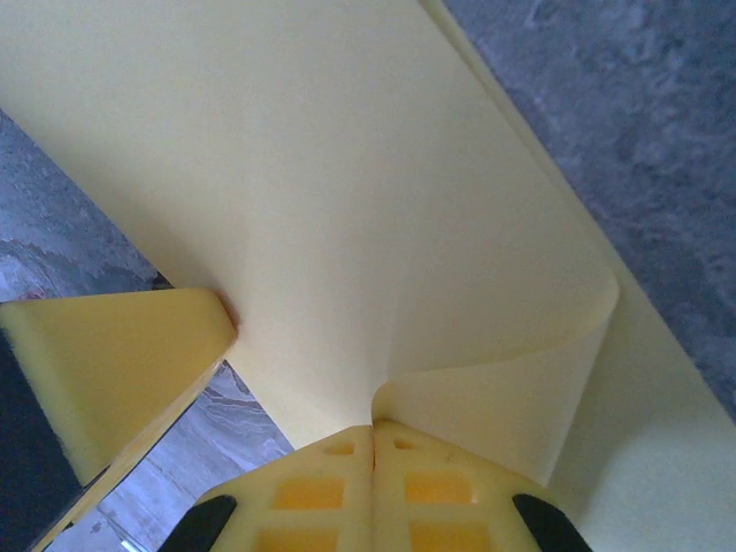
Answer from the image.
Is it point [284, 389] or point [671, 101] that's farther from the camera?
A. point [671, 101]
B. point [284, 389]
B.

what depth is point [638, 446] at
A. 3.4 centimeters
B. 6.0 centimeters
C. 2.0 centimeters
B.

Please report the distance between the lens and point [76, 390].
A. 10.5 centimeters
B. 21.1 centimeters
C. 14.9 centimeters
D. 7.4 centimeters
D.

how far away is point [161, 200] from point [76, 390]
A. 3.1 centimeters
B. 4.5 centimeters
B.

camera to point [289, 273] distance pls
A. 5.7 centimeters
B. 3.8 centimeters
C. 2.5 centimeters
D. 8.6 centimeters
D.

